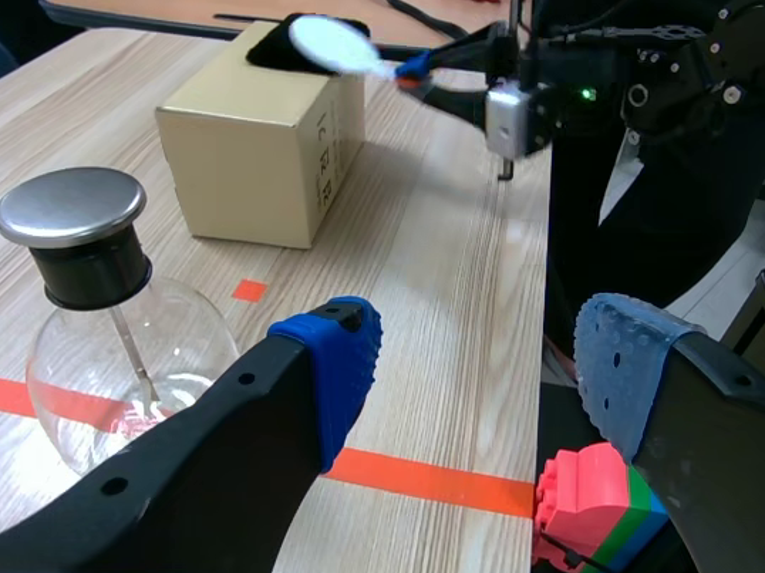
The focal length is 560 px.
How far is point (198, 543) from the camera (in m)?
0.078
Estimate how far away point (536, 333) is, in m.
0.381
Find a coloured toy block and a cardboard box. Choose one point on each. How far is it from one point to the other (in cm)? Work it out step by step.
Coloured toy block: pixel (593, 508), depth ≈ 25.3 cm
Cardboard box: pixel (253, 138), depth ≈ 36.8 cm
Difference in the image plane ≈ 27.8 cm
Depth difference = 36.8 - 25.3 = 11.5 cm
Total distance = √(difference in the image plane² + depth difference²) = √(27.8² + 11.5²) = 30.1 cm
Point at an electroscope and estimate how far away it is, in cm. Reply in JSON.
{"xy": [110, 331], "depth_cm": 23.1}
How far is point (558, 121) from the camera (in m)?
0.379
